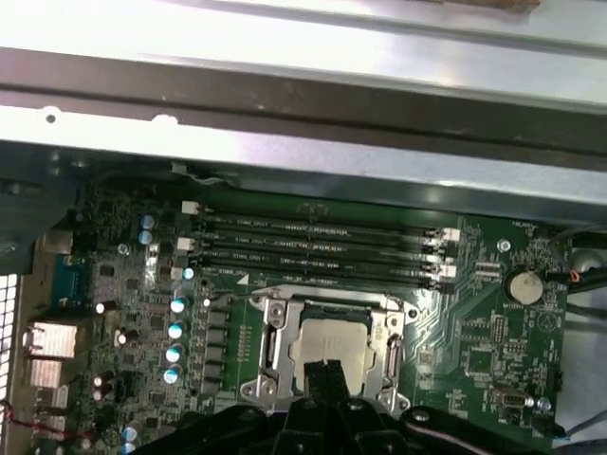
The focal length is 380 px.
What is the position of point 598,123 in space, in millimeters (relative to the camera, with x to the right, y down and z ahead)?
(61, -22, 77)

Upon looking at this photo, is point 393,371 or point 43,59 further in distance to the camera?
point 393,371

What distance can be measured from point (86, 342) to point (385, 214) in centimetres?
18.5

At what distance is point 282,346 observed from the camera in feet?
0.716

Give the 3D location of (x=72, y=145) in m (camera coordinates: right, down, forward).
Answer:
(-0.047, -0.018, 0.076)

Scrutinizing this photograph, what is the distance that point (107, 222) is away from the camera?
22.3cm

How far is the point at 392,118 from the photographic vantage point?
0.250 feet

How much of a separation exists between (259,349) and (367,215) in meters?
0.103

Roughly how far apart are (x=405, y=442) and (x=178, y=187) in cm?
18.3

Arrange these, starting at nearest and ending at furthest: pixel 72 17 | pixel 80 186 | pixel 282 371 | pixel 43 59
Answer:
pixel 43 59, pixel 80 186, pixel 282 371, pixel 72 17

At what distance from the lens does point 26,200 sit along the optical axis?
0.148m

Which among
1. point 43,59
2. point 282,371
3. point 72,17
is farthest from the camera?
point 72,17

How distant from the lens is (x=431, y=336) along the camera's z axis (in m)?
0.228

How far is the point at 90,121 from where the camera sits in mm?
76

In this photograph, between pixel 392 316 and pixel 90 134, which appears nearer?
pixel 90 134

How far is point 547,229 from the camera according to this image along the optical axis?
0.228 meters

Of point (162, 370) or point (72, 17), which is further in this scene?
point (72, 17)

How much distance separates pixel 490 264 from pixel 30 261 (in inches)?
10.14

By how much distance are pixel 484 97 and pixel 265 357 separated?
0.739ft

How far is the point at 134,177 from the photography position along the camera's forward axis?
8.52 inches

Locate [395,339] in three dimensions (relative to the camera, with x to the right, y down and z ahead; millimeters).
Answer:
(56, 64, 221)

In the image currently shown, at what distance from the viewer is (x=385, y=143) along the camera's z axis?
7.7cm

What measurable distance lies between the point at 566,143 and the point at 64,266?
0.237m
